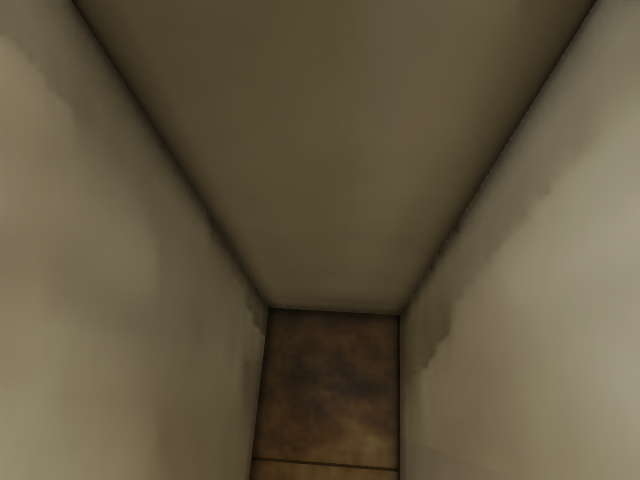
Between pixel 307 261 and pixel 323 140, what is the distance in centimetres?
39.7

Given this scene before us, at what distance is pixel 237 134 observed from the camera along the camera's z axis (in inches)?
17.87

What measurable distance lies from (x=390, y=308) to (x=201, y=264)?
2.077ft

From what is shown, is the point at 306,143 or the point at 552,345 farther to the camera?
the point at 306,143

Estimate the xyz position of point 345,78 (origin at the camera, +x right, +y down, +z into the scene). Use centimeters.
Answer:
(2.2, -13.9, 36.8)

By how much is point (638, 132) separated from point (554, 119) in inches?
4.16

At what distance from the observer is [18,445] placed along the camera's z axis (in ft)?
0.929

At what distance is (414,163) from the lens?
0.482m

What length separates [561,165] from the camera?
1.057 ft

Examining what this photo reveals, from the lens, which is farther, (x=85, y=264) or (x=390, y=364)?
(x=390, y=364)

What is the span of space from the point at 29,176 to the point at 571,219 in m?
0.373

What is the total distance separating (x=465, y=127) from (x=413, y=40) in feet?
0.405

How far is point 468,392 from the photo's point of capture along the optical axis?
52.5cm

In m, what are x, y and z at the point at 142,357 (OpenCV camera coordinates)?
(-0.189, 0.125, 0.454)

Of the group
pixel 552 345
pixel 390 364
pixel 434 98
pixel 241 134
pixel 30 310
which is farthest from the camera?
pixel 390 364

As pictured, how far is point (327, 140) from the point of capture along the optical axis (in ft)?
1.486

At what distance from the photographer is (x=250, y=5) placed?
1.008ft

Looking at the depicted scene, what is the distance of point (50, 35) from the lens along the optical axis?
0.294m

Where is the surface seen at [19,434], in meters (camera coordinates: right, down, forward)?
(-0.200, 0.129, 0.284)

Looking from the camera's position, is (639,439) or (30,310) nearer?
(639,439)

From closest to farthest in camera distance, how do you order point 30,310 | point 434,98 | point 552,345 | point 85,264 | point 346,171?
point 30,310
point 552,345
point 85,264
point 434,98
point 346,171

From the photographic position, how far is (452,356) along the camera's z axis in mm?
609

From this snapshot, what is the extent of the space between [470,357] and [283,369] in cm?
71.6
